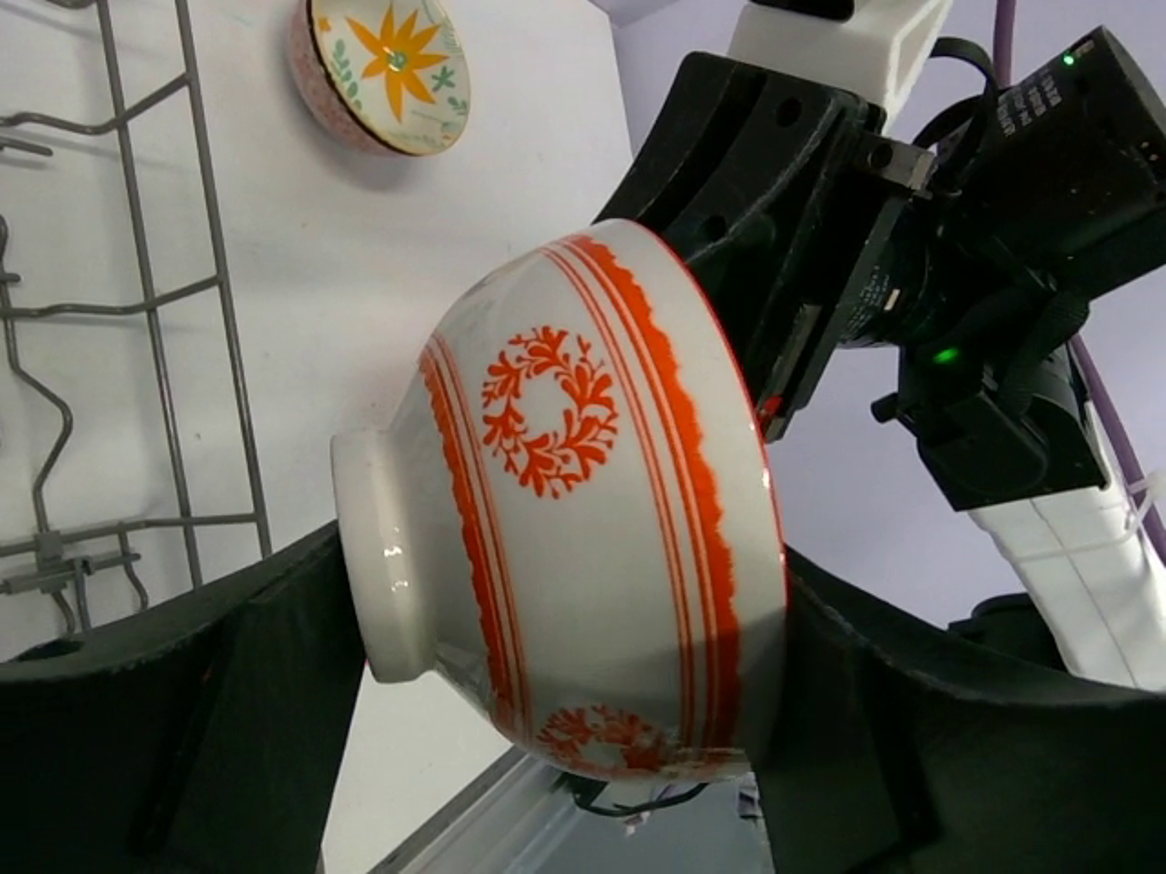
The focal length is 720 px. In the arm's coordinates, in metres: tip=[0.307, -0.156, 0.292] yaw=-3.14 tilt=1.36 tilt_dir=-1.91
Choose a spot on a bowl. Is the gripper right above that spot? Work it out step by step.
Bowl: pixel (560, 532)
Spot straight below the gripper: (5, 579)
Error right in the image ≈ -0.037 m, after correcting for the viewing angle (in raw pixels, the point is right of the landing spot)
Error up in the image ≈ -0.009 m, after correcting for the viewing angle (in raw pixels, the point is above the landing spot)
Image right, in the arm's axes = (cos(yaw), sin(yaw)) = (cos(-3.14), sin(-3.14)) = (-1.000, -0.002)
Image up, in the arm's axes = (-sin(yaw), cos(yaw)) = (0.002, -1.000)
Move = error right * image right + error up * image up = -0.037 * (-1.000, -0.002) + (-0.009) * (0.002, -1.000) = (0.037, 0.009) m
New position = tip + move = (0.307, -0.156) + (0.037, 0.009) = (0.344, -0.147) m
Length of the move = sqrt(0.037^2 + 0.009^2) = 0.038 m
Lined up (within 0.02 m)? 0.038 >= 0.02, so no
